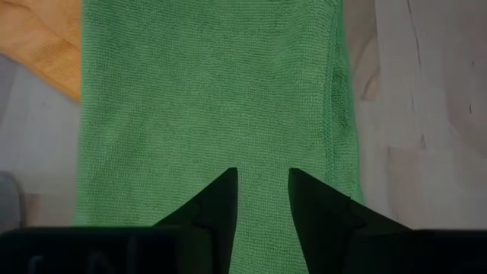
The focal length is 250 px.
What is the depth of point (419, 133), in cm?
17.4
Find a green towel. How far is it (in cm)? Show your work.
Location: (217, 93)
Opposite edges: (80, 136), (356, 136)
Size in pixels = 356 - 80 = 276 px
Physical size ≈ 20.0 cm
Distance from the camera = focal length * physical size / size in pixels = 250 * 20.0 / 276 = 18.1 cm
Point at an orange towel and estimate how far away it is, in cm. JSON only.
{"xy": [39, 22], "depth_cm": 20.2}
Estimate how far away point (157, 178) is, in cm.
17.6
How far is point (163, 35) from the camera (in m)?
0.19
